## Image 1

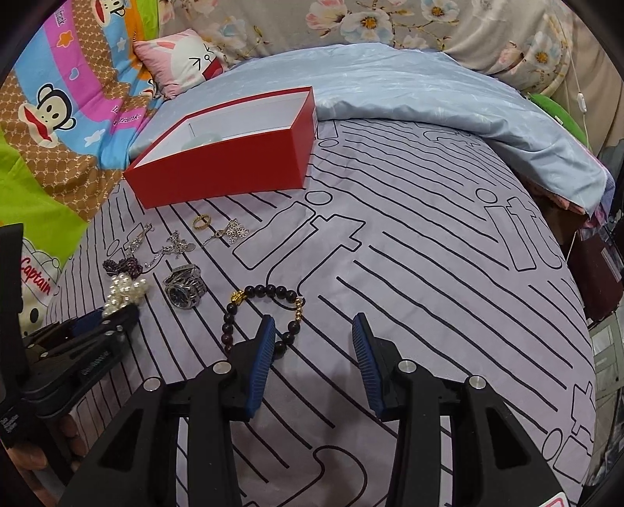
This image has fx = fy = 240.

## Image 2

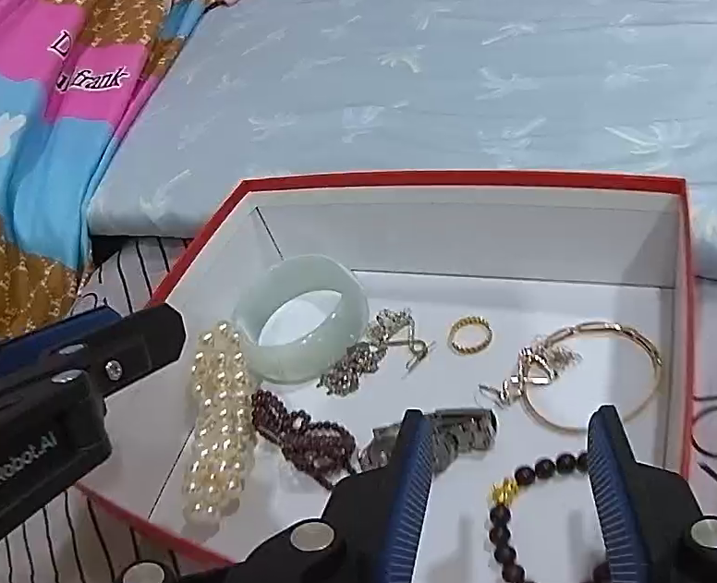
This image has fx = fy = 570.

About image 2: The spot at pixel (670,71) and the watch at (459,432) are 27.9 centimeters apart.
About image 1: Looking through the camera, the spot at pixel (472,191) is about 20.4 centimeters away.
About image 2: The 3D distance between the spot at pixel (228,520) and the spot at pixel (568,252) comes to 19.9 centimeters.
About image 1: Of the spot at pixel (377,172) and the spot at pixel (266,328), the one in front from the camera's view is the spot at pixel (266,328).
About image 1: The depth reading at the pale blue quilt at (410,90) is 34.4 centimeters.
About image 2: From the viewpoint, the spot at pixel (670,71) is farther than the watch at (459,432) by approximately 9.8 centimeters.
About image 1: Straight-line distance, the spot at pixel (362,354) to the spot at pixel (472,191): 21.1 centimeters.
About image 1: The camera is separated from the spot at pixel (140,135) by 41.9 centimeters.
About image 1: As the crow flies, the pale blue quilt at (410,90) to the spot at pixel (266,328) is 47.3 centimeters.
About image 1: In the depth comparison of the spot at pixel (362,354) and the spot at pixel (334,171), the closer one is the spot at pixel (362,354).
